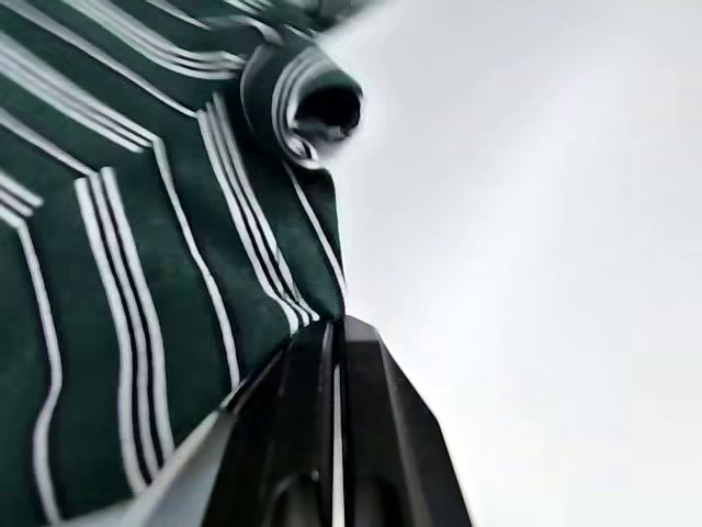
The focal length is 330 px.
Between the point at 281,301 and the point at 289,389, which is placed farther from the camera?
the point at 281,301

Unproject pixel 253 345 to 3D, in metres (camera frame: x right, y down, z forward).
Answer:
(-0.027, 0.017, 0.095)

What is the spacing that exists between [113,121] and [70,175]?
1.16 inches

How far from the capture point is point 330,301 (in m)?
0.103

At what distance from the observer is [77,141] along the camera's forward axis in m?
0.135

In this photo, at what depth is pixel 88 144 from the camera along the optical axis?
134mm

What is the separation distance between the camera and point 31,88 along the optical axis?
0.466 ft

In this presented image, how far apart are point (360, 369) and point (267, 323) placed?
0.039 metres

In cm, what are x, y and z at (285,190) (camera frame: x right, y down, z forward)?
(-2.2, -3.4, 11.7)

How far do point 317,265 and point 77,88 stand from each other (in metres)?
0.139

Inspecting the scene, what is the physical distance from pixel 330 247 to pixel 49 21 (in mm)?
176

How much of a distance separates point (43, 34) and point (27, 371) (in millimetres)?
153

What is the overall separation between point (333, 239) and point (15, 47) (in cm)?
17.7

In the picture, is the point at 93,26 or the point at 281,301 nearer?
the point at 281,301

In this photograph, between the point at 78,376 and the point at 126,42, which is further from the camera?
the point at 126,42

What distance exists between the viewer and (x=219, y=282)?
103 millimetres

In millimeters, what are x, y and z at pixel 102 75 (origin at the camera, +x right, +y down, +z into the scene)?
(-110, -94, 147)

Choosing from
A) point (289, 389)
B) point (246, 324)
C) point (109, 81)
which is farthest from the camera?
point (109, 81)

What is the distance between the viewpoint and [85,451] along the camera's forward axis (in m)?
0.110

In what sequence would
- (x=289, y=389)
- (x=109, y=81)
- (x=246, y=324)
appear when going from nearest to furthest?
1. (x=289, y=389)
2. (x=246, y=324)
3. (x=109, y=81)

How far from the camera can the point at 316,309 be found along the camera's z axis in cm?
9.9

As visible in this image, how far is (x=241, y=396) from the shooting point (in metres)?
0.066

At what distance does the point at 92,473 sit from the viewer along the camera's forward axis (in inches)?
4.29
